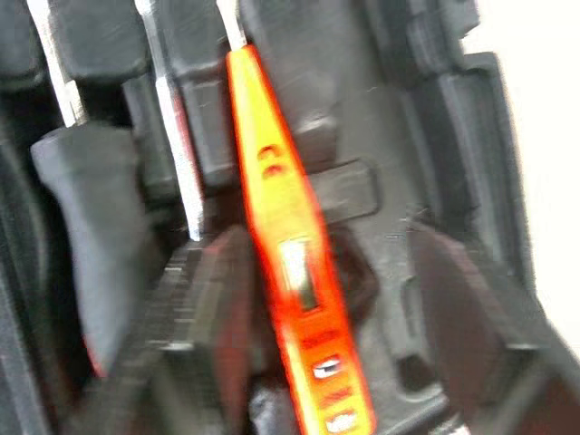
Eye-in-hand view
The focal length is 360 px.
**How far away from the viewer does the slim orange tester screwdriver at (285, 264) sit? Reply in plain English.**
From where the picture was taken, the slim orange tester screwdriver at (285, 264) is about 9.4 cm away.

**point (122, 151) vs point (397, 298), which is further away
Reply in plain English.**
For point (122, 151) versus point (397, 298), the deeper object is point (397, 298).

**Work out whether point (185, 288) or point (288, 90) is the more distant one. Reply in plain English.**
Depth comparison of point (185, 288) and point (288, 90): the farther is point (288, 90).

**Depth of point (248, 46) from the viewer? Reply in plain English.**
In camera coordinates, point (248, 46) has a depth of 9.8 cm.

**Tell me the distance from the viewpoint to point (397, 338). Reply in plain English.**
The camera is separated from point (397, 338) by 11.4 cm.

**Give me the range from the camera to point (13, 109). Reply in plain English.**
Looking through the camera, point (13, 109) is about 8.6 cm away.

